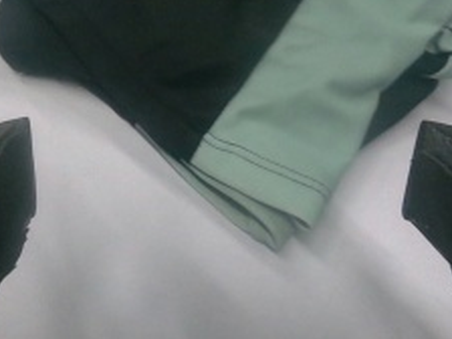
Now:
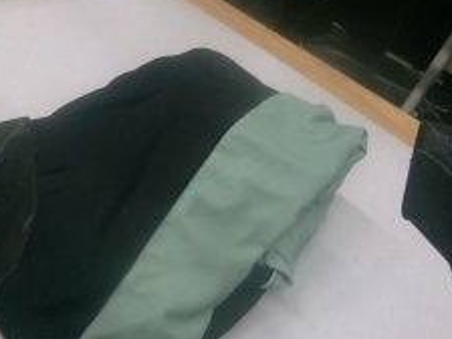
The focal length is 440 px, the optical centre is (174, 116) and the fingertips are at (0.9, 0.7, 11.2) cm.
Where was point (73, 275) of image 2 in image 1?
[208, 46]
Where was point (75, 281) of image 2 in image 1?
[210, 54]
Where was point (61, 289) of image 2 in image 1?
[195, 60]
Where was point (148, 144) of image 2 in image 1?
out of view
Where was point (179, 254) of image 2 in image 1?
[335, 26]
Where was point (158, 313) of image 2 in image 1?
[317, 84]
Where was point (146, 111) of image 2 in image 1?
out of view
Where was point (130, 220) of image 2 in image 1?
out of view
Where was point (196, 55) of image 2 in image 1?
out of view
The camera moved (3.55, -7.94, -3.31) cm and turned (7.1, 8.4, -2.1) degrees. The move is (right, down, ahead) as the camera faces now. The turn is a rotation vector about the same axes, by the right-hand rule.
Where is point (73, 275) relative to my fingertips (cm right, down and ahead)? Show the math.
In image 1: (208, 46)
Lens distortion: small
Without the rotation = (208, 46) rotated by (-7.1, -8.4, 2.1) degrees = (145, 101)
Parallax in y = 101 - 275 = -174 px
Pixels from centre = 101 - 116 = -15 px
Depth = (focal length * move down - pixels from centre * move ahead) / parallax = (440 * (-7.94) - (-15) * (-3.31)) / (-174) = (-3493.6 - 49.65) / (-174) = -3543.25 / (-174) = 20.4 cm
Right of the camera = (x - centre x) * depth / focal length = (73 - 174) * 20.4 / 440 = -4.7 cm
Down from the camera = (y - centre y) * depth / focal length = (275 - 116) * 20.4 / 440 = 7.4 cm
From the fingertips = (right, down, depth) - fingertips = (-4.7, 7.4, 20.4) - (0.9, 0.7, 11.2) = (-5.6, 6.7, 9.2) cm
Between the fingers? no
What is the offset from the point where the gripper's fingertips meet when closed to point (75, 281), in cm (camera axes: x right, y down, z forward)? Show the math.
In image 1: (210, 54)
Lens distortion: small
Without the rotation = (210, 54) rotated by (-7.1, -8.4, 2.1) degrees = (146, 109)
Parallax in y = 109 - 281 = -172 px
Pixels from centre = 109 - 116 = -7 px
Depth = (focal length * move down - pixels from centre * move ahead) / parallax = (440 * (-7.94) - (-7) * (-3.31)) / (-172) = (-3493.6 - 23.17) / (-172) = -3516.77 / (-172) = 20.4 cm
Right of the camera = (x - centre x) * depth / focal length = (75 - 174) * 20.4 / 440 = -4.6 cm
Down from the camera = (y - centre y) * depth / focal length = (281 - 116) * 20.4 / 440 = 7.6 cm
From the fingertips = (right, down, depth) - fingertips = (-4.6, 7.6, 20.4) - (0.9, 0.7, 11.2) = (-5.5, 6.9, 9.2) cm
Between the fingers? no
